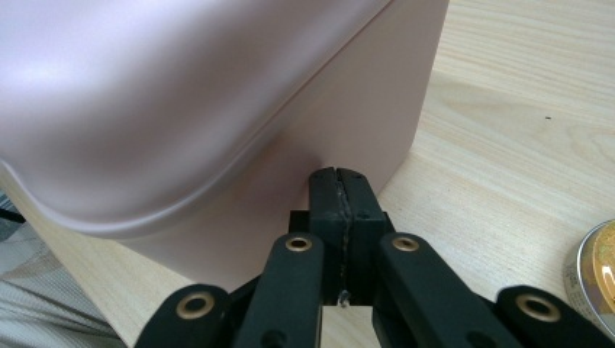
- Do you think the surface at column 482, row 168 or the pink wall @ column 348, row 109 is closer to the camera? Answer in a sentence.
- The pink wall @ column 348, row 109 is closer to the camera.
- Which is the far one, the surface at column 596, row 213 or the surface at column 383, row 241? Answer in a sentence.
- That's the surface at column 596, row 213.
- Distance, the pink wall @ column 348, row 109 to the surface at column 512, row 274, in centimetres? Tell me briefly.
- Close to 13.5 cm.
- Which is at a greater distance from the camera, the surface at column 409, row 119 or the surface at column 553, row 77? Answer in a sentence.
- It would be the surface at column 553, row 77.
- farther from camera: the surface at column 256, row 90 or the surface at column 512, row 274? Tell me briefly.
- The surface at column 512, row 274.
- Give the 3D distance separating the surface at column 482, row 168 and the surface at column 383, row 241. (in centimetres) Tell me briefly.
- Around 15.3 cm.
